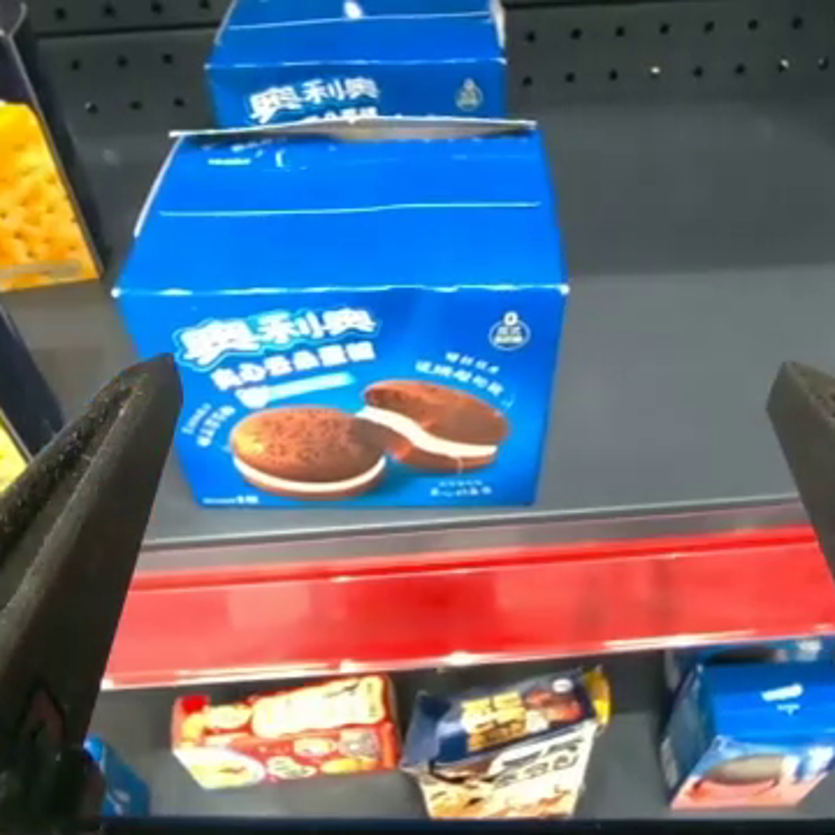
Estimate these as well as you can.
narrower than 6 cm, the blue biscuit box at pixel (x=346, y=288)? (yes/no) No
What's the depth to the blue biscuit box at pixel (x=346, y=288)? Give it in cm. 17.9
